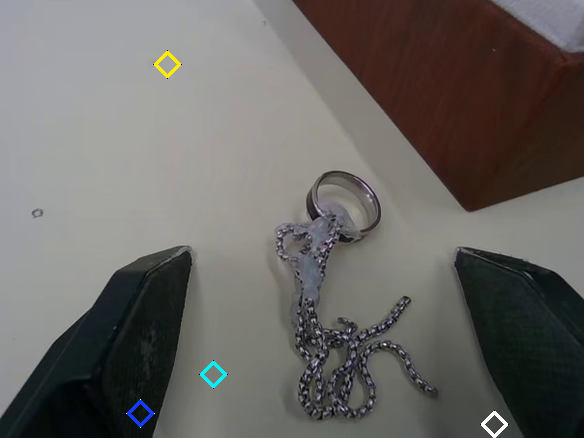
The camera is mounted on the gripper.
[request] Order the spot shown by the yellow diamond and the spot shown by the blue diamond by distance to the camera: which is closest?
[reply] the spot shown by the blue diamond
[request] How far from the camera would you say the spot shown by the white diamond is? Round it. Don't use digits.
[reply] eight centimetres
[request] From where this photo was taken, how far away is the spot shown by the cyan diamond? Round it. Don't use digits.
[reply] eight centimetres
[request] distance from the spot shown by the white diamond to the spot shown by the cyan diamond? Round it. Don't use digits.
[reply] six centimetres
